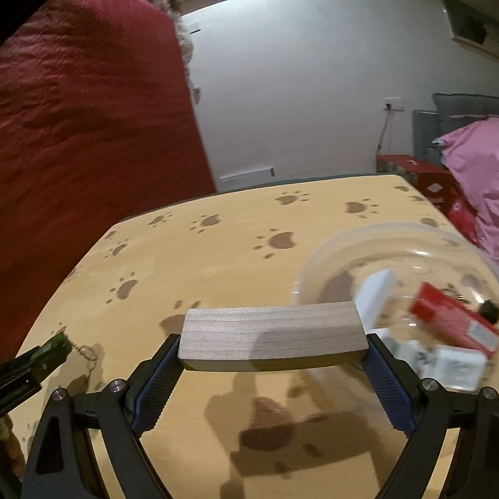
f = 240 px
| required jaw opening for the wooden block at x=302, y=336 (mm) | 31 |
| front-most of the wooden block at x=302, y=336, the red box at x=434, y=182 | wooden block |
